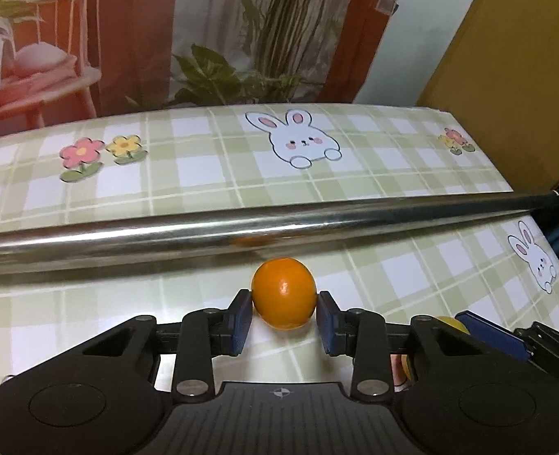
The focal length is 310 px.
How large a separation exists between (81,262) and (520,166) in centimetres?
58.8

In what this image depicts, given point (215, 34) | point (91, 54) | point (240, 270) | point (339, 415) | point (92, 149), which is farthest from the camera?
point (215, 34)

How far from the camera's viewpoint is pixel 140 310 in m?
0.158

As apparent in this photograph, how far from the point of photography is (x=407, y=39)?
0.681m

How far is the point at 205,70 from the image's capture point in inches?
16.76

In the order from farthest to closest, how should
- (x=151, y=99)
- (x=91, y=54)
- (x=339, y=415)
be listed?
(x=151, y=99), (x=91, y=54), (x=339, y=415)

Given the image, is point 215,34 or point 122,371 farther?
point 215,34

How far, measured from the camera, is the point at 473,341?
2.88 inches

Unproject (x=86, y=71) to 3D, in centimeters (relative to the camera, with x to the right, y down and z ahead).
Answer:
(-28.0, -22.4, 33.6)

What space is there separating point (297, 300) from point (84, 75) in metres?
0.434

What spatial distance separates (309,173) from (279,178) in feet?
0.095

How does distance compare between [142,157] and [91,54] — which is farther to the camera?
[91,54]

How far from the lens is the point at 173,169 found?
22.4 centimetres

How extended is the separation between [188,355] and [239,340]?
0.037 m

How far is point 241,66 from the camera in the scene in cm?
44.4

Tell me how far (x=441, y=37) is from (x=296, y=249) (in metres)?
0.918

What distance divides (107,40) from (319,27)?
0.328m

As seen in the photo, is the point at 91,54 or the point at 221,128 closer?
the point at 221,128

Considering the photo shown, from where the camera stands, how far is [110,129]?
23.7 cm

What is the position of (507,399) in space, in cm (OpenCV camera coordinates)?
(5.0, 3.8, 4.5)

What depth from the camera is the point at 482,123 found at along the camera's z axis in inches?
15.71

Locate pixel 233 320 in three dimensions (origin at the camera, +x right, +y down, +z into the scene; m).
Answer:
(-0.017, 0.034, 0.109)

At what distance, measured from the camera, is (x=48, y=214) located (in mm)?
174
